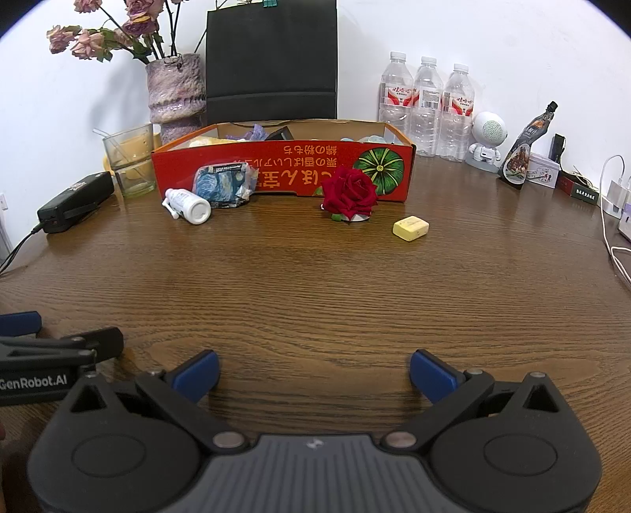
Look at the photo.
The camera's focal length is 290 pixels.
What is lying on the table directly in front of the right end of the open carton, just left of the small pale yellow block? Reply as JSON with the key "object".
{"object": "red rose"}
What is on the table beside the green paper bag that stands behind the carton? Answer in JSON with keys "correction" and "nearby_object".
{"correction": "the paper bag is black, not green", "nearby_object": "a vase of flowers to its left"}
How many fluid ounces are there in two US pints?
Two US pints contain 32 US fluid ounces.
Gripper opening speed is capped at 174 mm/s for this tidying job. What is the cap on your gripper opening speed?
174 mm/s
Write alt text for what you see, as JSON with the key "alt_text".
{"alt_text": "A robot gripper with blue-tipped fingers faces a wooden table holding an open red box, a rose, a vase of flowers, a black bag and three clear bottles."}
What's the camera depth reading for the yellow eraser-like block @ (411, 227) (m)?
0.256 meters.
